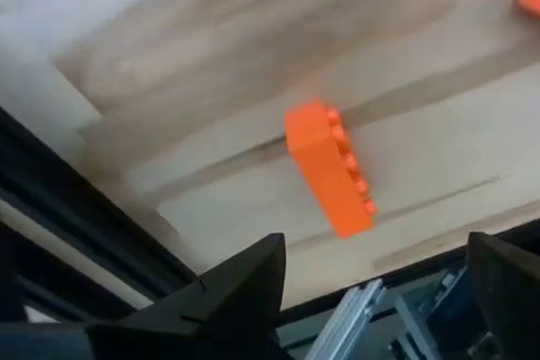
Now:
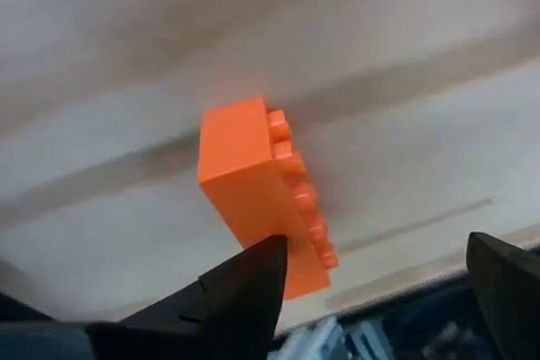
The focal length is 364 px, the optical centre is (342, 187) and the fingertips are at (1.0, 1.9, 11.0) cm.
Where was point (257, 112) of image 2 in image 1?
[319, 108]
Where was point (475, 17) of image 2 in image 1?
[467, 48]
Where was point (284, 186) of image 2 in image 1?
[338, 153]
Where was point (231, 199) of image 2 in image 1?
[308, 162]
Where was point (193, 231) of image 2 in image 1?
[283, 199]
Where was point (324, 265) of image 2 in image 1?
[368, 212]
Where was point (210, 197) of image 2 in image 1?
[296, 161]
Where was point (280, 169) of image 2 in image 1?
[335, 140]
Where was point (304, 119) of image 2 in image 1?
[355, 120]
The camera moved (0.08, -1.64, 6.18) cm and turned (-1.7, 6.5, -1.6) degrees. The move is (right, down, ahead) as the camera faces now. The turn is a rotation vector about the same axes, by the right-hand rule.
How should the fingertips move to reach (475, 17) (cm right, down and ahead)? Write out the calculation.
Match in image 1: (467, 48)
Lens distortion: small
Without the rotation = (467, 48) rotated by (1.7, -6.5, 1.6) degrees = (427, 43)
Parallax in x = 427 - 475 = -48 px
Pixels from centre = 427 - 342 = 85 px
Depth = (focal length * move right - pixels from centre * move ahead) / parallax = (364 * 0.08 - 85 * 6.18) / (-48) = (29.12 - 525.3) / (-48) = -496.18 / (-48) = 10.3 cm
Right of the camera = (x - centre x) * depth / focal length = (475 - 342) * 10.3 / 364 = 3.8 cm
Down from the camera = (y - centre y) * depth / focal length = (17 - 187) * 10.3 / 364 = -4.8 cm
Offset = (right, down, depth) - fingertips = (3.8, -4.8, 10.3) - (1.0, 1.9, 11.0) = (2.8, -6.7, -0.7) cm
Between the fingers? no
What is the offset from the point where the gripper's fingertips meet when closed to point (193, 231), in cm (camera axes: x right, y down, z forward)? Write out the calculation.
Match in image 1: (283, 199)
Lens distortion: small
Without the rotation = (283, 199) rotated by (1.7, -6.5, 1.6) degrees = (240, 186)
Parallax in x = 240 - 193 = 47 px
Pixels from centre = 240 - 342 = -102 px
Depth = (focal length * move right - pixels from centre * move ahead) / parallax = (364 * 0.08 - (-102) * 6.18) / 47 = (29.12 - (-630.36)) / 47 = 659.48 / 47 = 14.0 cm
Right of the camera = (x - centre x) * depth / focal length = (193 - 342) * 14.0 / 364 = -5.7 cm
Down from the camera = (y - centre y) * depth / focal length = (231 - 187) * 14.0 / 364 = 1.7 cm
Offset = (right, down, depth) - fingertips = (-5.7, 1.7, 14.0) - (1.0, 1.9, 11.0) = (-6.7, -0.2, 3.0) cm
Between the fingers? no
